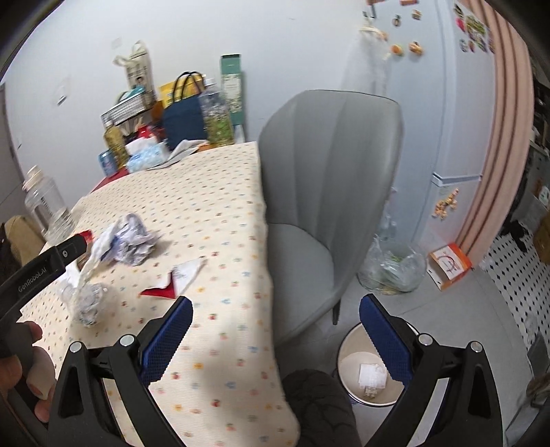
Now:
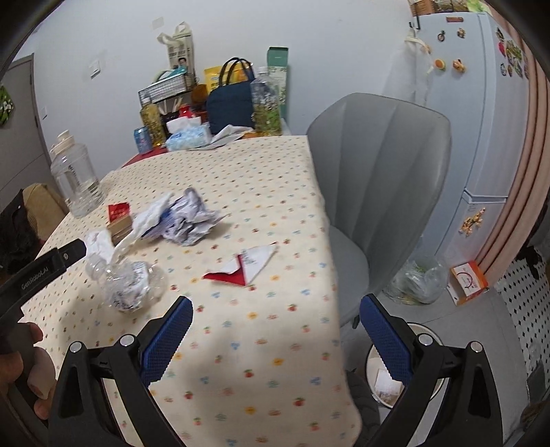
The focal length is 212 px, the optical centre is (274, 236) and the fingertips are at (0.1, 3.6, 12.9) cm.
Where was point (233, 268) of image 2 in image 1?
[165, 283]
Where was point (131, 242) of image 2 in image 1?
[94, 266]
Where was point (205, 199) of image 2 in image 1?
[154, 219]
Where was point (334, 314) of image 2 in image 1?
[254, 321]
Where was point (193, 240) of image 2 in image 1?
[139, 260]
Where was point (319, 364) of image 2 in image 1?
[235, 369]
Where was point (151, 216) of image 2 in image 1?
[103, 242]
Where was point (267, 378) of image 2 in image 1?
[190, 380]
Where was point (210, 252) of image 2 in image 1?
[152, 270]
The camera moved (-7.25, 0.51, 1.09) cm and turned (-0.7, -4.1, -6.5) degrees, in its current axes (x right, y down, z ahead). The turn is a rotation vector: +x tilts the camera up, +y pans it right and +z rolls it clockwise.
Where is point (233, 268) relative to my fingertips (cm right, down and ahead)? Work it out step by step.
Match in image 1: (165, 283)
Lens distortion: too large to triangulate
Depth by eye ≈ 21.7 cm
Right of the camera ≈ -4.3 cm
Down from the camera ≈ 3.4 cm
Offset = (right, down, depth) - fingertips = (-4.3, 3.4, 21.7) - (0.1, 3.6, 12.9) = (-4.4, -0.2, 8.8) cm
Between the fingers? no
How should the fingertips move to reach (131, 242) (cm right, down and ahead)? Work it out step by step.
Match in image 1: (94, 266)
Lens distortion: too large to triangulate
Depth by eye ≈ 24.2 cm
Right of the camera ≈ -19.6 cm
Down from the camera ≈ 0.8 cm
Offset = (right, down, depth) - fingertips = (-19.6, 0.8, 24.2) - (0.1, 3.6, 12.9) = (-19.7, -2.8, 11.3) cm
Between the fingers? no
